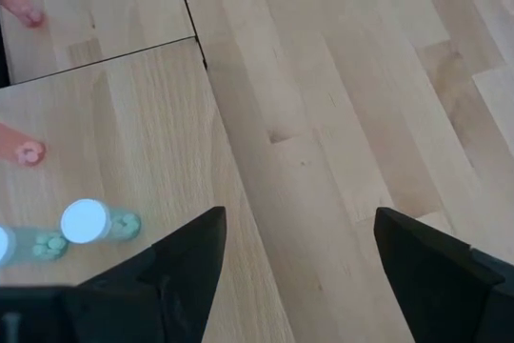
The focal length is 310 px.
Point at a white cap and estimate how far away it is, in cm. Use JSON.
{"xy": [85, 217], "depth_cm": 18.4}
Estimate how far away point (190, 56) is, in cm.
28.1
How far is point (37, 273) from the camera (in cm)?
23.2
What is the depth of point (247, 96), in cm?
32.3
